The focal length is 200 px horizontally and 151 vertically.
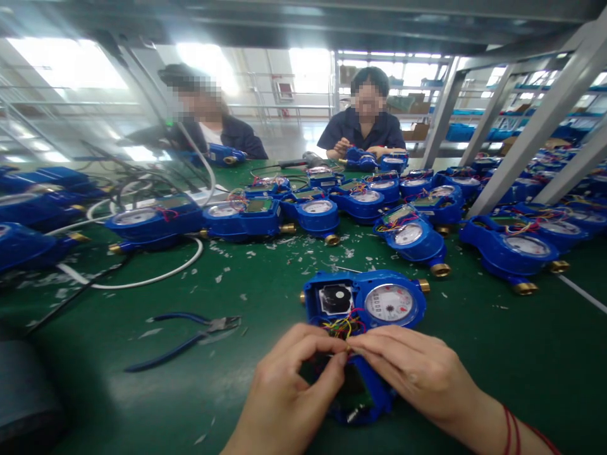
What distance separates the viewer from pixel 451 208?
0.358 m

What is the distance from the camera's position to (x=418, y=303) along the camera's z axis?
0.684ft

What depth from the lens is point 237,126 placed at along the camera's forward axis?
1.188 m

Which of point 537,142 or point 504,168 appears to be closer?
point 537,142

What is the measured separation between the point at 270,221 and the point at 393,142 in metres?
1.027

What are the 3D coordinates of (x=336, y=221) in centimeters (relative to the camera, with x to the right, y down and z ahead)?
(7.4, -1.7, 43.0)

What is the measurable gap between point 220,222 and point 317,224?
186 millimetres

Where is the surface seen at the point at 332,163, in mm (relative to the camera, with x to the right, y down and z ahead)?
(143, -421, 956)

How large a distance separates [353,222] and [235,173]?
0.684m

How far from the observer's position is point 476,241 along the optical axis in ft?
0.993

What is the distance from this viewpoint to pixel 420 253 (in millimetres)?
300

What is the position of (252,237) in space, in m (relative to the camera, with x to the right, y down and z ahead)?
(-0.113, 0.031, 0.503)

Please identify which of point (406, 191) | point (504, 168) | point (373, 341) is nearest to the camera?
point (373, 341)

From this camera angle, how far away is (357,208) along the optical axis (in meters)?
0.428

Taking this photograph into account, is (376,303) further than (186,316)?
No

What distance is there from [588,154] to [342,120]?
1.002 meters

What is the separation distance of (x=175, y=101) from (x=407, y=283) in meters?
1.265

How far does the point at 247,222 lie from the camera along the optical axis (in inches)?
16.62

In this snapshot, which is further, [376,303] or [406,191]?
[406,191]

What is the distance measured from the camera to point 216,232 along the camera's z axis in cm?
46.3

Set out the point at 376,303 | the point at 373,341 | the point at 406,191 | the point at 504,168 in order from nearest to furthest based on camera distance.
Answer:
the point at 373,341
the point at 376,303
the point at 504,168
the point at 406,191

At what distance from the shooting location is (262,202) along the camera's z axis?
1.422ft

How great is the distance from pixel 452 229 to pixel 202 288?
0.538 m
